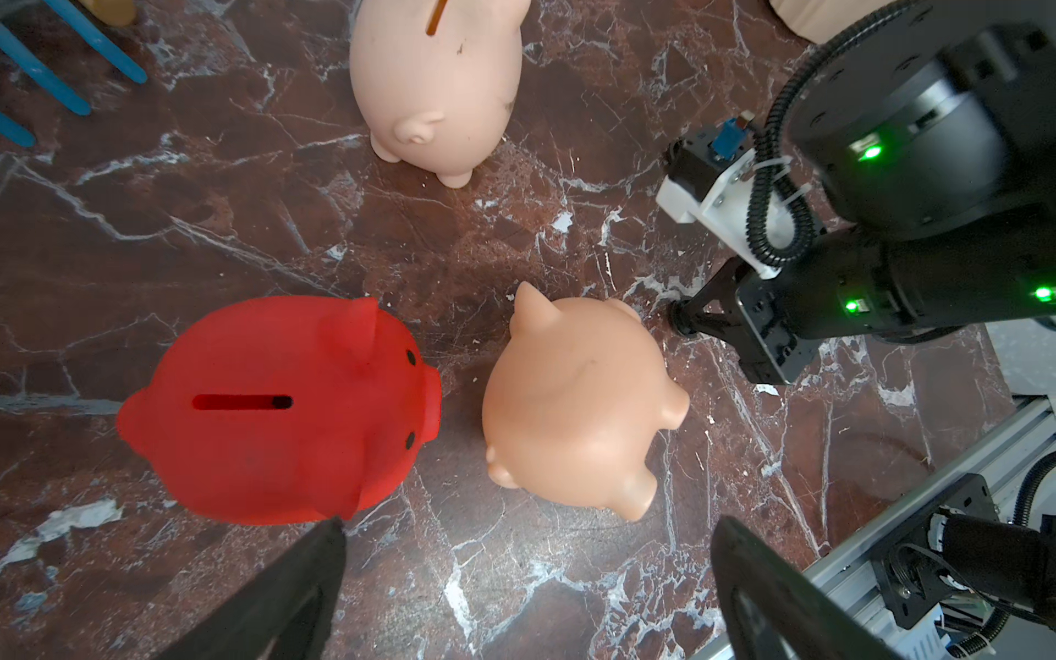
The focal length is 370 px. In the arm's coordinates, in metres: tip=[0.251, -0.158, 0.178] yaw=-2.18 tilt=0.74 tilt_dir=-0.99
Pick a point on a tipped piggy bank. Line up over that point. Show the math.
Tipped piggy bank: pixel (576, 406)
Where the gripper would land: (445, 460)
Gap right in the image ≈ 0.050 m
Gap up in the image ≈ 0.032 m
Image right, in the arm's axes = (cos(yaw), sin(yaw)) = (cos(-2.18), sin(-2.18)) = (-0.572, -0.820)
Image up, in the arm's axes = (-sin(yaw), cos(yaw)) = (0.820, -0.572)
Move = gap right × image right + gap up × image up = 0.050 × (-0.572, -0.820) + 0.032 × (0.820, -0.572) = (-0.002, -0.059) m
Goal = tip + move = (0.251, -0.158) + (-0.002, -0.059) = (0.249, -0.217) m
Distance to move = √((-0.002)² + (-0.059)²) = 0.059 m
Lined up before moving (within 0.02 m)? 0.059 ≥ 0.02, so no
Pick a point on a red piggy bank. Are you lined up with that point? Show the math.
Red piggy bank: pixel (274, 411)
Where the gripper would land: (445, 460)
Gap right in the image ≈ -0.077 m
Gap up in the image ≈ 0.029 m
Image right, in the arm's axes = (cos(yaw), sin(yaw)) = (cos(-2.18), sin(-2.18)) = (-0.572, -0.820)
Image up, in the arm's axes = (-sin(yaw), cos(yaw)) = (0.820, -0.572)
Move = gap right × image right + gap up × image up = -0.077 × (-0.572, -0.820) + 0.029 × (0.820, -0.572) = (0.068, 0.047) m
Goal = tip + move = (0.251, -0.158) + (0.068, 0.047) = (0.319, -0.111) m
Distance to move = √(0.068² + 0.047²) = 0.083 m
Lined up (within 0.02 m)? 0.083 ≥ 0.02, so no
